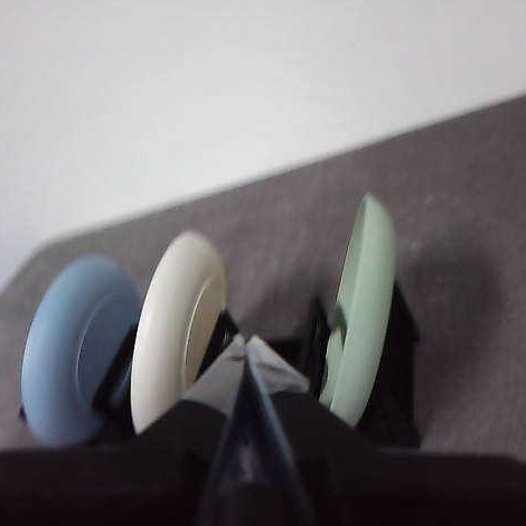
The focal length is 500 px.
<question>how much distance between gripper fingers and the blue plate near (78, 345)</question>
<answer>14.8 in</answer>
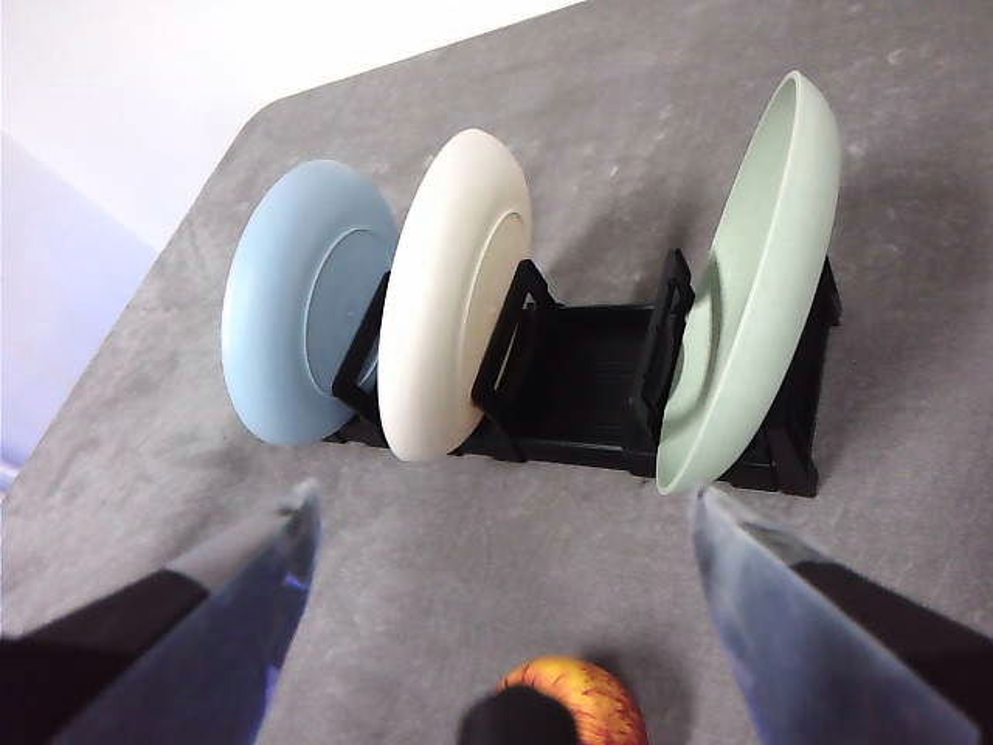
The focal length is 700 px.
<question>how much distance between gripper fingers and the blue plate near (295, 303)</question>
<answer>12.7 in</answer>
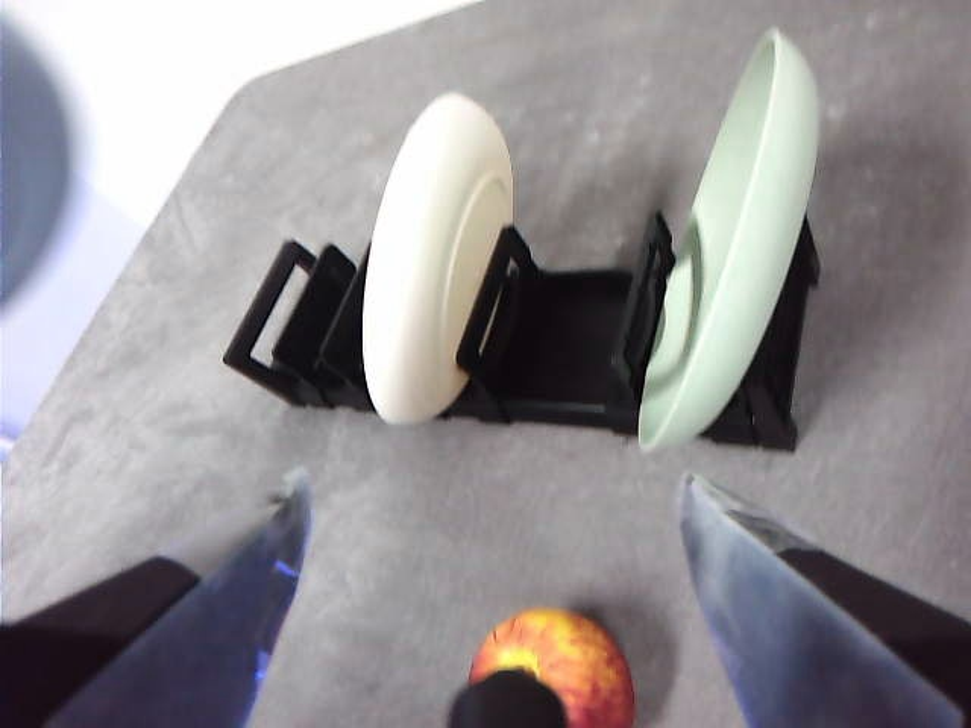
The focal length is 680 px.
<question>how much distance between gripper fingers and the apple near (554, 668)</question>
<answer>7.8 in</answer>
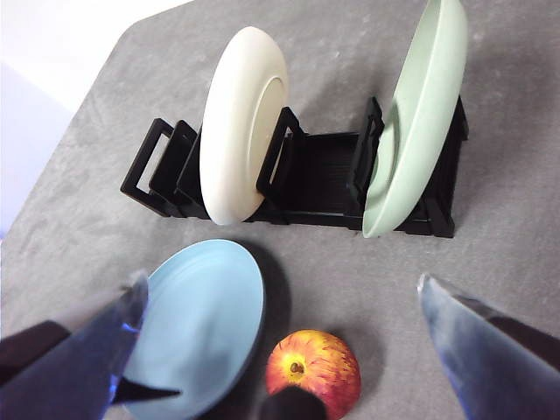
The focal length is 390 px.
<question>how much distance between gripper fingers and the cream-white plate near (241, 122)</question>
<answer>8.6 in</answer>
